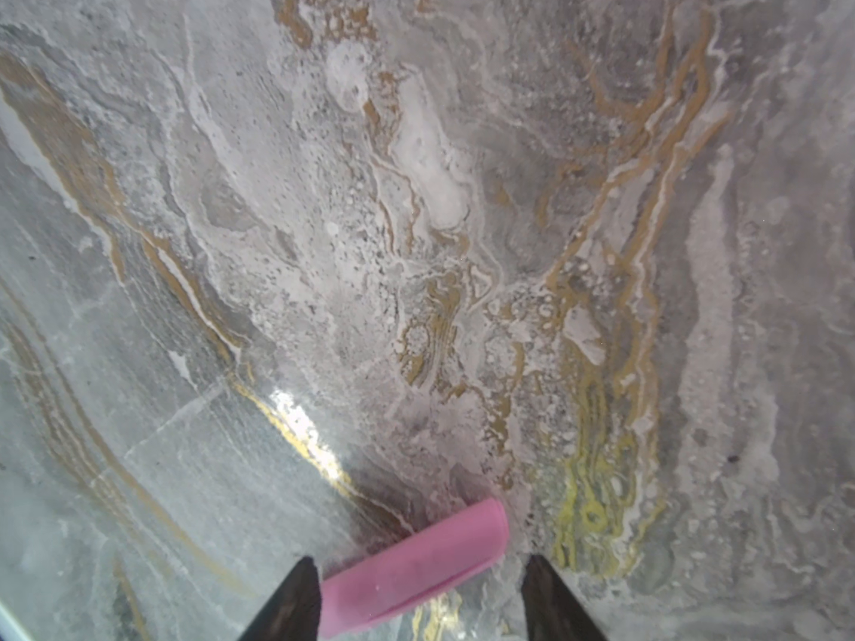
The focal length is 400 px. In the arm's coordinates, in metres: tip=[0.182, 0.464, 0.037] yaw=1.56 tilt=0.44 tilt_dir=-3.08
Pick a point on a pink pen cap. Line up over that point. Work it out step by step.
Pink pen cap: pixel (397, 579)
Going straight down, the gripper lands at: (419, 554)
Error right in the picture ≈ -0.005 m
Error up in the picture ≈ -0.006 m
Picture right, in the arm's axes = (cos(yaw), sin(yaw)) = (cos(1.56), sin(1.56)) = (0.011, 1.000)
Picture up, in the arm's axes = (-sin(yaw), cos(yaw)) = (-1.000, 0.011)
Move = error right × picture right + error up × picture up = -0.005 × (0.011, 1.000) + (-0.006) × (-1.000, 0.011) = (0.006, -0.005) m
Target = tip + move = (0.182, 0.464) + (0.006, -0.005) = (0.188, 0.459) m
Distance to move = √(0.006² + (-0.005)²) = 0.008 m
Lined up to begin with (within 0.02 m)? 0.008 < 0.02, so yes
